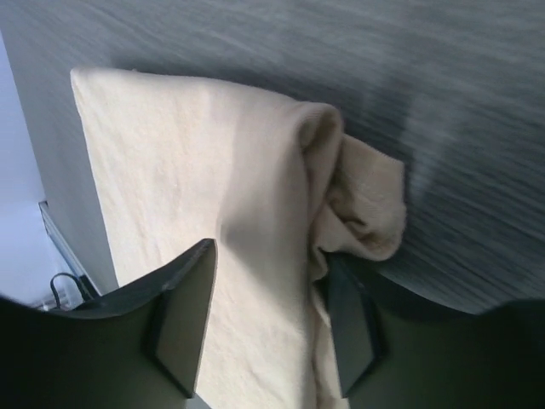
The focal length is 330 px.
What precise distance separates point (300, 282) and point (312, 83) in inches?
2.99

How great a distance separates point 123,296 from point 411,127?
0.318ft

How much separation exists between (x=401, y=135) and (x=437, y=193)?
0.073ft

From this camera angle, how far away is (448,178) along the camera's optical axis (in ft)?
0.343

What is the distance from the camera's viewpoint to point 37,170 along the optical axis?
2.099ft

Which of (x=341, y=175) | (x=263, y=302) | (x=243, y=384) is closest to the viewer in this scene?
(x=341, y=175)

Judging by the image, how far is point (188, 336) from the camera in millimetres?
96

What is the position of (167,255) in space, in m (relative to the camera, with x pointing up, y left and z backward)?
(-0.032, 0.067, -0.211)

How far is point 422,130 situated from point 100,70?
0.201 metres

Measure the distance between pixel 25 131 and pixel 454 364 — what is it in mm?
732

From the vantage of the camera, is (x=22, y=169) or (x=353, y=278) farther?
(x=22, y=169)

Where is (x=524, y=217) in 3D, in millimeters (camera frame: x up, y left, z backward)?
(-4, -71, -93)

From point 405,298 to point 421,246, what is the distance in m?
0.046

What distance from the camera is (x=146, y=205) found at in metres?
0.212

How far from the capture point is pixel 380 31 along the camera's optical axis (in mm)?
104

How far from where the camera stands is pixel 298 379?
140 mm

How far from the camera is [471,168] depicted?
9.9cm

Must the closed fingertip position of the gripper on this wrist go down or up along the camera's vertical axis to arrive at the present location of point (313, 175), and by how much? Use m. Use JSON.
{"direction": "up", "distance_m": 0.028}

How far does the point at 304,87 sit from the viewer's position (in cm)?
13.1

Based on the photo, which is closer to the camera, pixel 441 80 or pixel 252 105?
pixel 441 80

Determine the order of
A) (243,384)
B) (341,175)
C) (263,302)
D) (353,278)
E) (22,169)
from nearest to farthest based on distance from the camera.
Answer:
(353,278), (341,175), (263,302), (243,384), (22,169)

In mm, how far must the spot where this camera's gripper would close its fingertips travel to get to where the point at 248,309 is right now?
33

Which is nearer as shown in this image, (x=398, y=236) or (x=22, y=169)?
(x=398, y=236)

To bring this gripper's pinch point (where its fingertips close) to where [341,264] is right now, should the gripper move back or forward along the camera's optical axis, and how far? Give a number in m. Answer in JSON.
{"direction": "back", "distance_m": 0.043}

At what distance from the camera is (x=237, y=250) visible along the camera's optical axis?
148 millimetres

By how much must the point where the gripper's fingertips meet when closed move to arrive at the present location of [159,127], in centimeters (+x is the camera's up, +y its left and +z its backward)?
(5.8, 5.7, -2.5)

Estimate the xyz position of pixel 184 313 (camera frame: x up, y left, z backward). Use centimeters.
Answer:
(-3.0, 2.5, -9.2)
